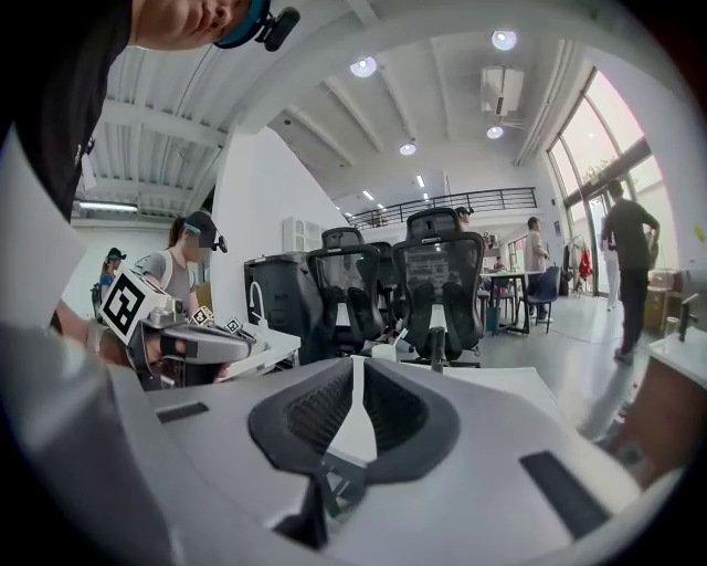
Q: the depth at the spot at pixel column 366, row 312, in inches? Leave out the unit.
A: 45
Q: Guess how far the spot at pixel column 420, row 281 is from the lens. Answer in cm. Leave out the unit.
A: 96
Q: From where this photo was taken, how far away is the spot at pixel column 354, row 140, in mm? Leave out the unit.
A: 4872
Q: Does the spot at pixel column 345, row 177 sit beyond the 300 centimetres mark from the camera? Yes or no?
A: yes
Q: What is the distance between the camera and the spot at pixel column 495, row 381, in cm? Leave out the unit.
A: 38
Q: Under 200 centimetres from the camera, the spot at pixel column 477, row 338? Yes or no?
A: yes
